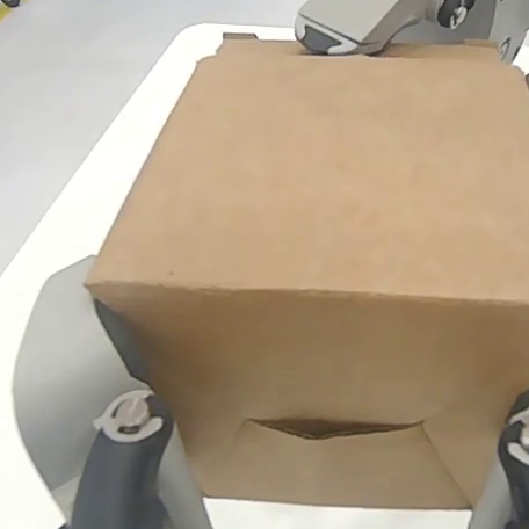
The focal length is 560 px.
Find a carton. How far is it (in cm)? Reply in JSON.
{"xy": [337, 259], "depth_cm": 8.9}
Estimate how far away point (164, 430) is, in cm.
8.5
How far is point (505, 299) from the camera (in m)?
0.084
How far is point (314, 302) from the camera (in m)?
0.086
